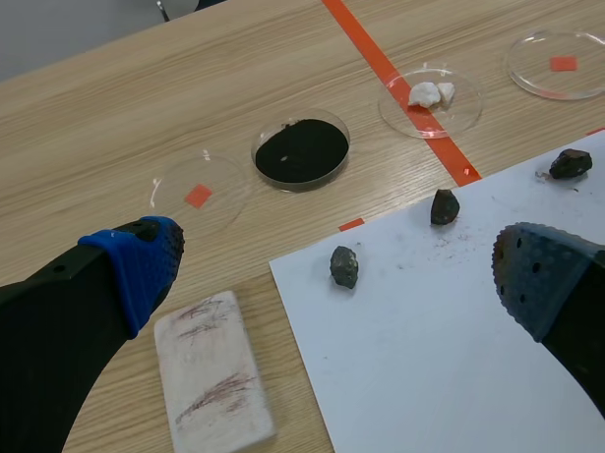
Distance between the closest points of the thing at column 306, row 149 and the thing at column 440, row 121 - 0.035 m
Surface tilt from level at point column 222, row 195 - 0°
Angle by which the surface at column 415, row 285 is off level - 0°
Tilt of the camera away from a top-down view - 31°
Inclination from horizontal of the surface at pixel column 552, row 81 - 0°
